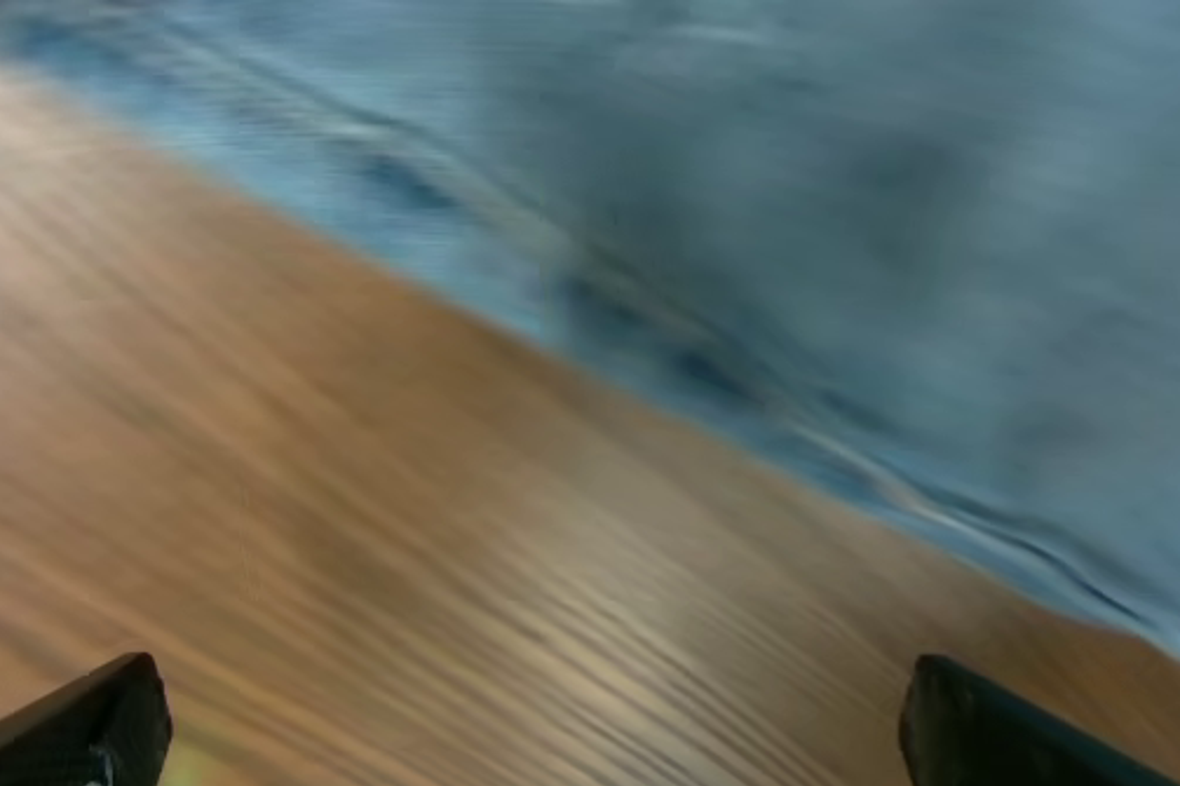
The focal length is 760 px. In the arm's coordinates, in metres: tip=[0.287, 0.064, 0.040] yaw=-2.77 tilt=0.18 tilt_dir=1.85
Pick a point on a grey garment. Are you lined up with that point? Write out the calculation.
Grey garment: at (892, 224)
Going straight down, the gripper lands at: (543, 435)
Offset right in the image ≈ 0.051 m
Offset up in the image ≈ 0.041 m
Image right, in the arm's axes = (cos(yaw), sin(yaw)) = (cos(-2.77), sin(-2.77)) = (-0.932, -0.363)
Image up, in the arm's axes = (-sin(yaw), cos(yaw)) = (0.363, -0.932)
Move = offset right × image right + offset up × image up = 0.051 × (-0.932, -0.363) + 0.041 × (0.363, -0.932) = (-0.033, -0.057) m
Target = tip + move = (0.287, 0.064) + (-0.033, -0.057) = (0.254, 0.007) m
Distance to move = √((-0.033)² + (-0.057)²) = 0.066 m
Lined up (within 0.02 m)? 0.066 ≥ 0.02, so no
